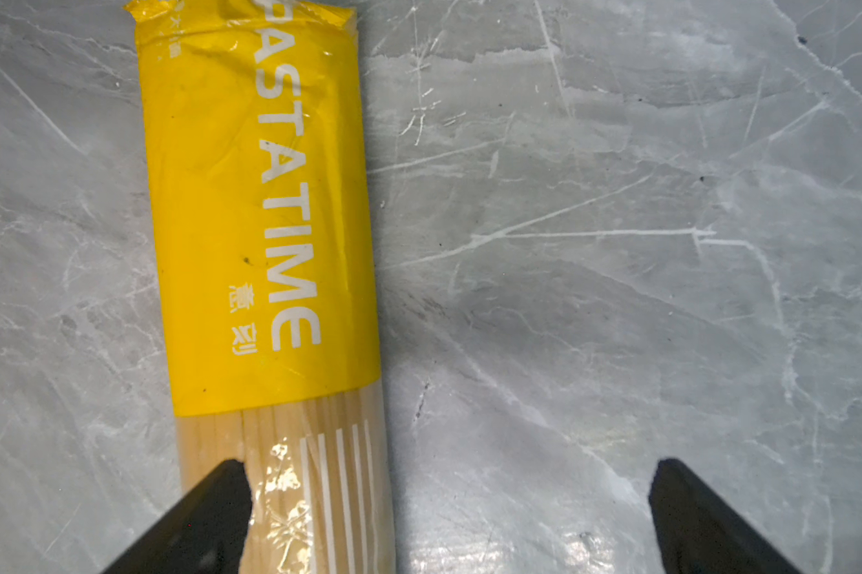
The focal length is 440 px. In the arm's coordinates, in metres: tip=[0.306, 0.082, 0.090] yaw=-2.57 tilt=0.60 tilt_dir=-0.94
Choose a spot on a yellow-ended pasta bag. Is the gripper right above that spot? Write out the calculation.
Yellow-ended pasta bag: at (262, 195)
Going straight down, the gripper lands at: (459, 396)
Gap right in the image ≈ -0.066 m
Gap up in the image ≈ 0.069 m
Image right, in the arm's axes = (cos(yaw), sin(yaw)) = (cos(-2.57), sin(-2.57)) = (-0.841, -0.541)
Image up, in the arm's axes = (-sin(yaw), cos(yaw)) = (0.541, -0.841)
Move = gap right · image right + gap up · image up = -0.066 · (-0.841, -0.541) + 0.069 · (0.541, -0.841) = (0.093, -0.022) m
New position = tip + move = (0.306, 0.082) + (0.093, -0.022) = (0.399, 0.060) m
Length of the move = √(0.093² + (-0.022)²) = 0.096 m
Lined up (within 0.02 m)? 0.096 ≥ 0.02, so no
